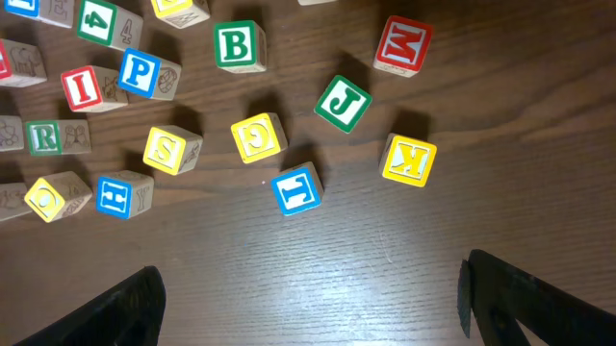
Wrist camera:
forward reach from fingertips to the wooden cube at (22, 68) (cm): 19.4
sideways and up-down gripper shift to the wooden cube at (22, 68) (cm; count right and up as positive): (-23.4, 4.3)
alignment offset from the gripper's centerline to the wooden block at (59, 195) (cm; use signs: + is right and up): (-20.6, -5.4)
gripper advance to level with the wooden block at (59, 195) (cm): 15.3
